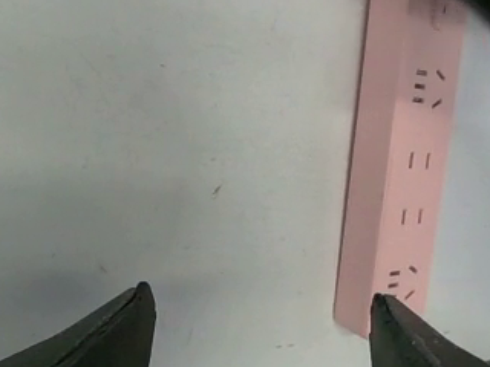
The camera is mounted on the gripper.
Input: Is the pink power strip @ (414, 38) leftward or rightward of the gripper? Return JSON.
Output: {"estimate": "right"}
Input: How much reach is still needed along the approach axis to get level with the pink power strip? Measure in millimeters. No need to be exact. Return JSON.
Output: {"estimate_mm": 164}
